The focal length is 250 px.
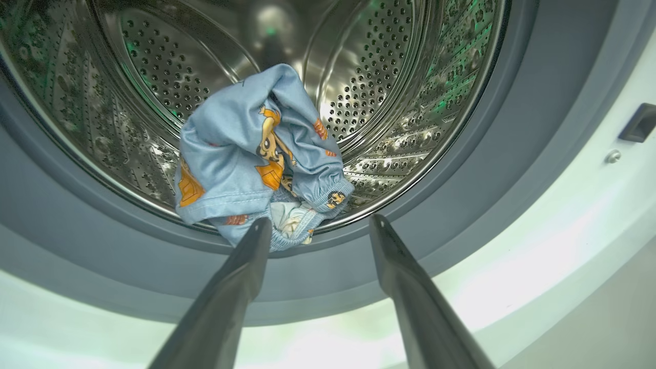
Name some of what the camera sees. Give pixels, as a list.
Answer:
- clothes [255,154]
- steel drum [409,77]

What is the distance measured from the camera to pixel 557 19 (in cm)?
11.2

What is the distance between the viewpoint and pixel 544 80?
12.6 centimetres

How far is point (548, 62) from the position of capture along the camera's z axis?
0.121m

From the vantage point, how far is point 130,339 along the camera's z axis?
0.140 m

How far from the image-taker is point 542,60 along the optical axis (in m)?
0.124
